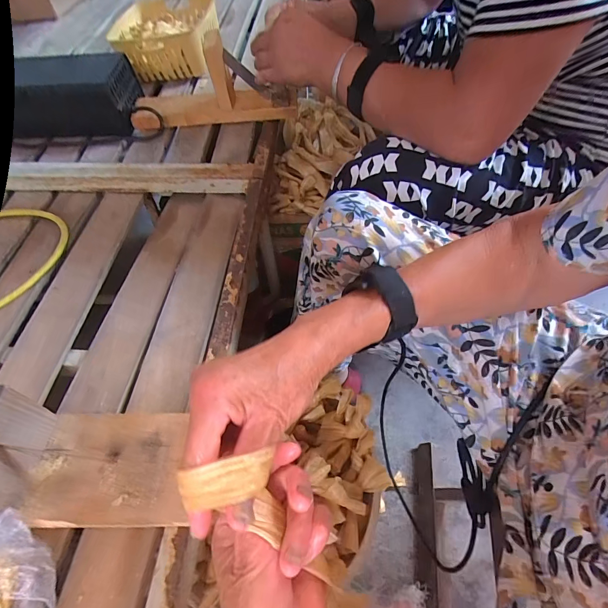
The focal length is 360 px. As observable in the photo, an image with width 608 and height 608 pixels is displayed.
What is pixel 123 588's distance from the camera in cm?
26.9

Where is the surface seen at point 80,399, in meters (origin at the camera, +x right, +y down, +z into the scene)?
(-0.219, 0.094, 0.351)

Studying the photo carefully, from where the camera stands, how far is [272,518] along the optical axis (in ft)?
0.674

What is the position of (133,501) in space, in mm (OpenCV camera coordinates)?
(-133, 154, 280)

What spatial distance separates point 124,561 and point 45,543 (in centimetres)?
6.1

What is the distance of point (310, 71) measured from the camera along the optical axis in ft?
1.610

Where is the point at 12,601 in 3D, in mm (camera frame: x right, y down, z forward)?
(-203, 207, 249)

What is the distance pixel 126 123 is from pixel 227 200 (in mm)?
249

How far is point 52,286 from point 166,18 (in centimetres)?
59.2

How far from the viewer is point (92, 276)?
1.451 ft

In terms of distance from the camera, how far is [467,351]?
330 millimetres

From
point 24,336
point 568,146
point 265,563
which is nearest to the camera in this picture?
point 265,563

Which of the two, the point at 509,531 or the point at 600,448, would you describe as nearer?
the point at 600,448

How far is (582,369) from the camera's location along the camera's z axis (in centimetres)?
29.2

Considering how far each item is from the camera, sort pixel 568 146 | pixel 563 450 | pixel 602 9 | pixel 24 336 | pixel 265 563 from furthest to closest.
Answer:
pixel 568 146
pixel 24 336
pixel 602 9
pixel 563 450
pixel 265 563

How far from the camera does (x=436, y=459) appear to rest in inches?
24.67

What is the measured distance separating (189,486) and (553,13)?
46.6 cm

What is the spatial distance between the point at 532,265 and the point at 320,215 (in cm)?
19.3

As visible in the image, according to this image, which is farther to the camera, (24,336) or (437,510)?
(437,510)

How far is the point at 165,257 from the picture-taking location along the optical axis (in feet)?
1.524

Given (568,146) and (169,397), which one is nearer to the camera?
(169,397)

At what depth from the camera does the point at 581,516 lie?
23.0 cm

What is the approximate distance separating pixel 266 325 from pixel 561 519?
61.8cm
